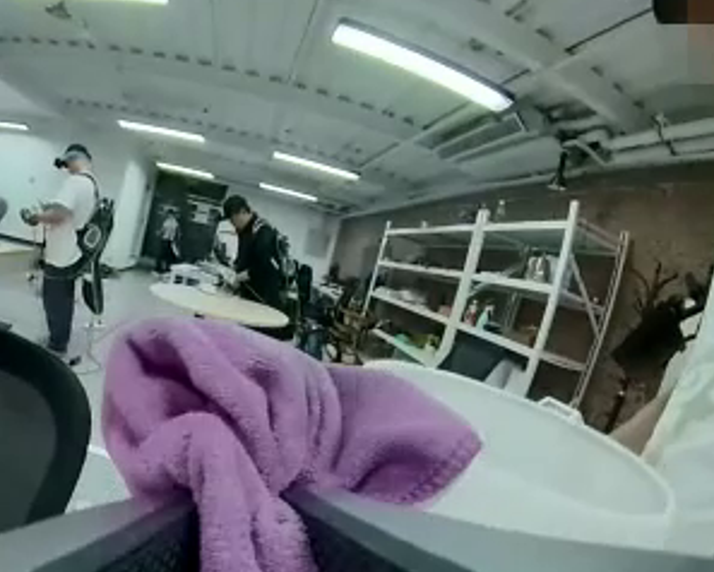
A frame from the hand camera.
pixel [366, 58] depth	279 centimeters.
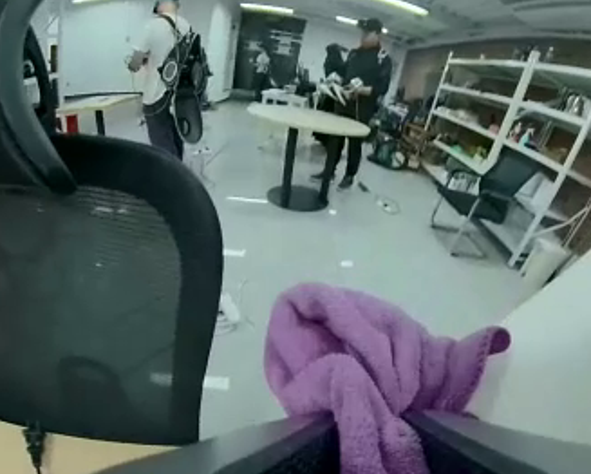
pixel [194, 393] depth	22 centimeters.
